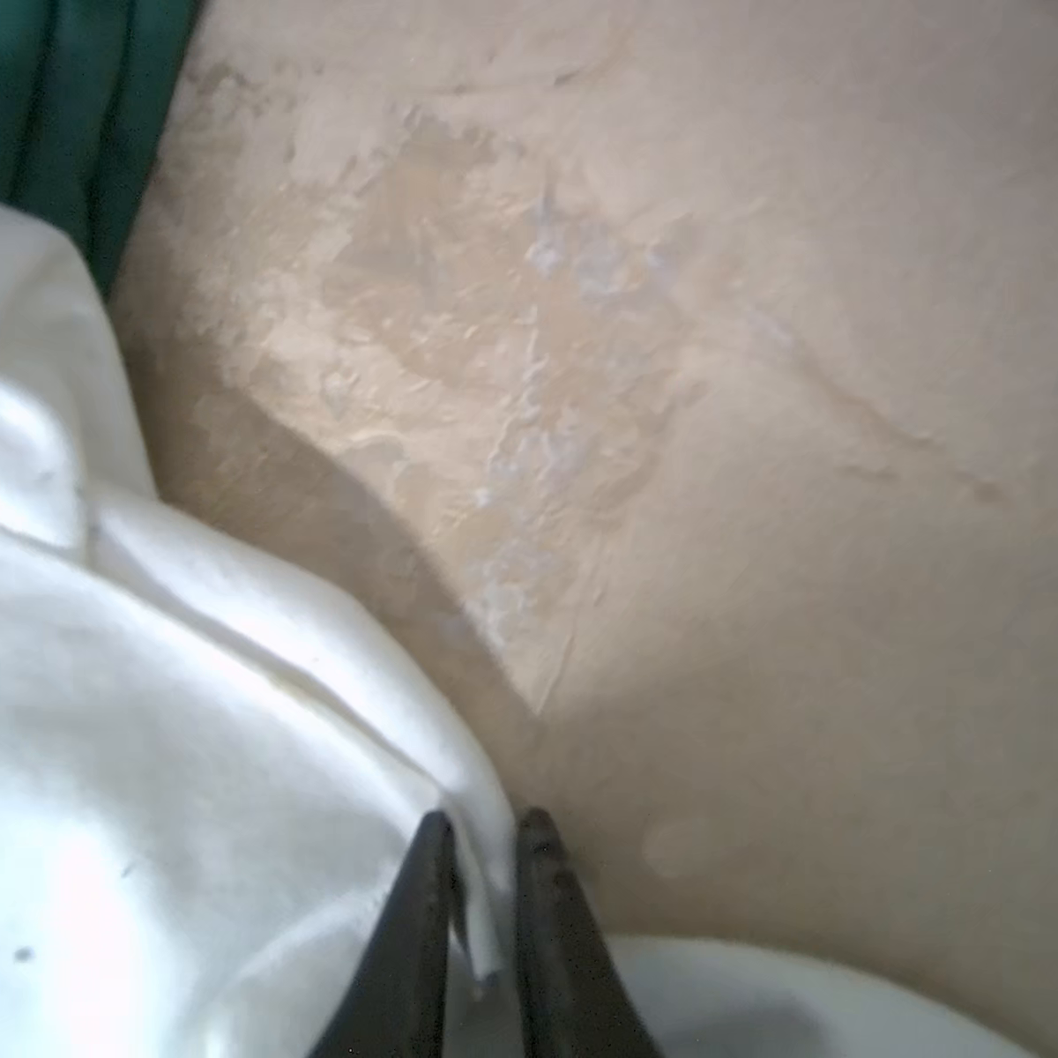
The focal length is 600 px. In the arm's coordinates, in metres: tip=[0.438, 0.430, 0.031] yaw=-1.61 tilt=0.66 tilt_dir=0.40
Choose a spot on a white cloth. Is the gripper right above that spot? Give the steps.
White cloth: at (98, 758)
Spot straight below the gripper: (479, 863)
Offset right in the image ~ -0.053 m
Offset up in the image ~ 0.016 m
Image right, in the arm's axes = (cos(yaw), sin(yaw)) = (cos(-1.61), sin(-1.61)) = (-0.039, -0.999)
Image up, in the arm's axes = (-sin(yaw), cos(yaw)) = (0.999, -0.039)
Move = offset right * image right + offset up * image up = -0.053 * (-0.039, -0.999) + 0.016 * (0.999, -0.039) = (0.018, 0.052) m
Target = tip + move = (0.438, 0.430) + (0.018, 0.052) = (0.456, 0.482) m
Distance to move = sqrt(0.018**2 + 0.052**2) = 0.055 m
Lined up (within 0.02 m)? 0.055 >= 0.02, so no
